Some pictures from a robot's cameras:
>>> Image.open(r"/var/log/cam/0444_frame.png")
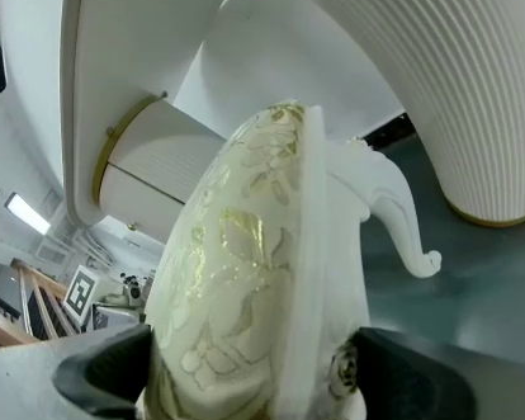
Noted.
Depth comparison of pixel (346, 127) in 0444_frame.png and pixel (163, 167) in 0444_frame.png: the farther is pixel (346, 127) in 0444_frame.png.
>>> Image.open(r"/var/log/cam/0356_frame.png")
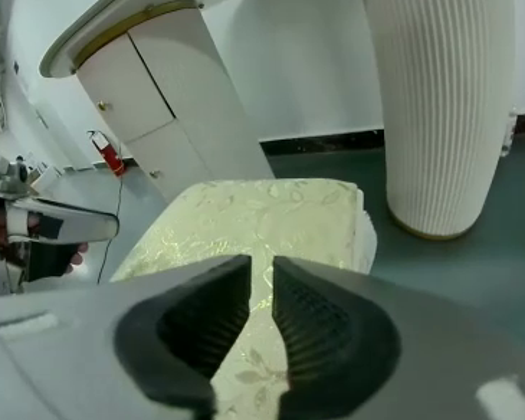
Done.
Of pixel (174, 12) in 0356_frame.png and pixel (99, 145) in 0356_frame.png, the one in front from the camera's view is pixel (174, 12) in 0356_frame.png.
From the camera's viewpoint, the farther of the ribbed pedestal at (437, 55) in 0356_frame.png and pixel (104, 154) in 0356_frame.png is pixel (104, 154) in 0356_frame.png.
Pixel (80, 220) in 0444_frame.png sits 16.3 in from the camera.
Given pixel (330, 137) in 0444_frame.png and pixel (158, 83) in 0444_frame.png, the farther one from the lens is pixel (330, 137) in 0444_frame.png.
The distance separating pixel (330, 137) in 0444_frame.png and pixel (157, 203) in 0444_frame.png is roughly 26.5 in.
